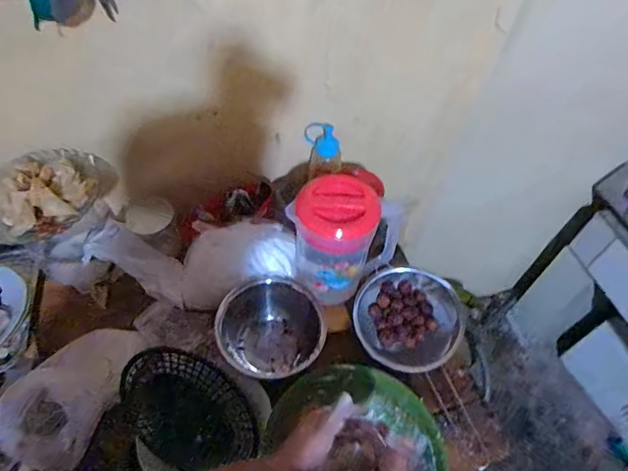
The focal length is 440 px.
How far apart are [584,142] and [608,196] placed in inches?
15.86

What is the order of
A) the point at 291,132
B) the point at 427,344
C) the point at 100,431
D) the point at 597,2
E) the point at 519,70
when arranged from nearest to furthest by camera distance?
the point at 100,431, the point at 427,344, the point at 291,132, the point at 597,2, the point at 519,70

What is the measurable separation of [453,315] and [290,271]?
0.925ft

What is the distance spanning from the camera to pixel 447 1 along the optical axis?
0.709 meters

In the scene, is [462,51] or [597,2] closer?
[462,51]

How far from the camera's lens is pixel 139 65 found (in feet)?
2.206

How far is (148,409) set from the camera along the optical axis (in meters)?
0.630

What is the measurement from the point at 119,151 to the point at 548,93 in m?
1.429

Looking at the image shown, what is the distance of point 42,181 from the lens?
65.8 cm

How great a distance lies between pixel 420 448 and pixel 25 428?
57.1 cm

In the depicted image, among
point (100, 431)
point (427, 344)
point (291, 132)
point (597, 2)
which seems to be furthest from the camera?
point (597, 2)

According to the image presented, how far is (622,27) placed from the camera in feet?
4.562

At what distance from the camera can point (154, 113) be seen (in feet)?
2.379

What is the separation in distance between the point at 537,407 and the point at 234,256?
127.4cm

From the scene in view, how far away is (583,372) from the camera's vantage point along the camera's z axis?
155.5 centimetres

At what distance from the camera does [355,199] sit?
2.212ft

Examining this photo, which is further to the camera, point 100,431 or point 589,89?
point 589,89

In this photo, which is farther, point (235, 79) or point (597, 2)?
point (597, 2)

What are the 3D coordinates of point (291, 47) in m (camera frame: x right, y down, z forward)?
(-0.038, -0.310, 0.728)

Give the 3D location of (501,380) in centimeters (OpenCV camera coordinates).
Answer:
(66.7, 51.8, 163.0)

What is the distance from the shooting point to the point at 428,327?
2.465 feet

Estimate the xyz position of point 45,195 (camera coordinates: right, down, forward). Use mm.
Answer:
(-405, -60, 644)

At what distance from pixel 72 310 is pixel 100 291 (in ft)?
0.191
